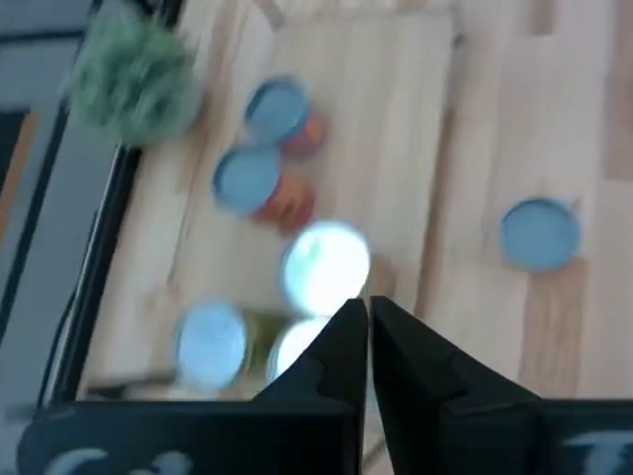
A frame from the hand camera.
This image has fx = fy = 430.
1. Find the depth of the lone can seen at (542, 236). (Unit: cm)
37.1cm
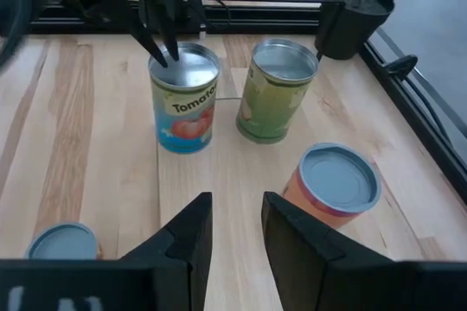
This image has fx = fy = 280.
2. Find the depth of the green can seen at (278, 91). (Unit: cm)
27.3cm
